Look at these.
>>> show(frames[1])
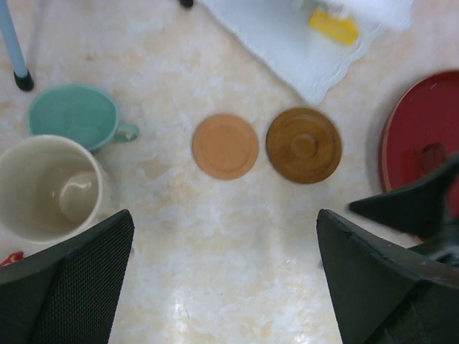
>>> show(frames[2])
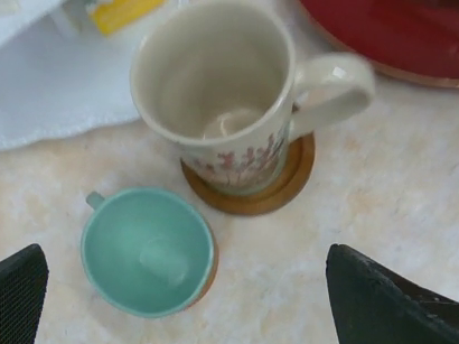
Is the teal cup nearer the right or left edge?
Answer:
left
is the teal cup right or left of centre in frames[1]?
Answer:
left
